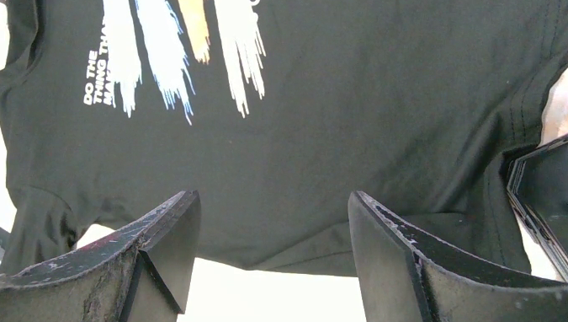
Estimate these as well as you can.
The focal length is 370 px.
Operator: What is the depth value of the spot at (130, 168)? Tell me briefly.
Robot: Maybe 37.8 cm.
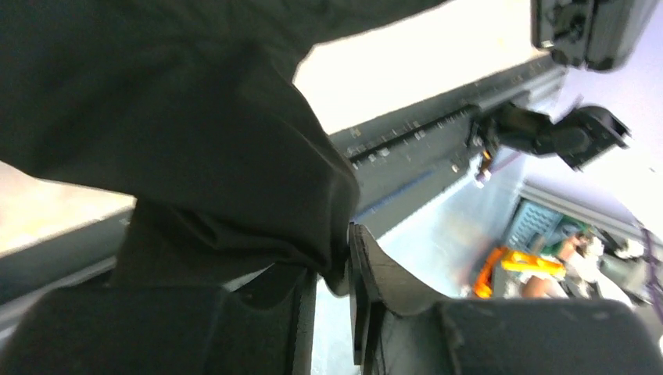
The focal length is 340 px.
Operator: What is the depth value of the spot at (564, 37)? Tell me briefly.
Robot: Maybe 51.6 cm.
